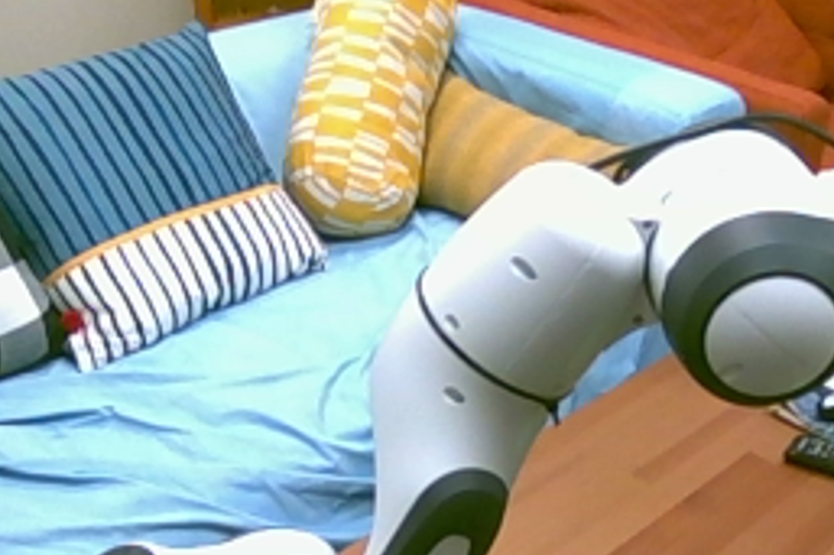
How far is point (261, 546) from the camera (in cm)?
85.1
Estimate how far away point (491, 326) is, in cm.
72.0
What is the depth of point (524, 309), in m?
0.715
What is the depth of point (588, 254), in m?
0.706
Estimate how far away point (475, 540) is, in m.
0.756
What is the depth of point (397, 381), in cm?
74.9
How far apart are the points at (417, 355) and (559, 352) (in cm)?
8.2
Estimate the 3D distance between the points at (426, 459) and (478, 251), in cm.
12.1
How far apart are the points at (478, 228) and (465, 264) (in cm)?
2.2
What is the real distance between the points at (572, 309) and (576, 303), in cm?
0.4
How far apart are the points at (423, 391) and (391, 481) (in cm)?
5.7
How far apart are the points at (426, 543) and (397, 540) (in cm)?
1.8
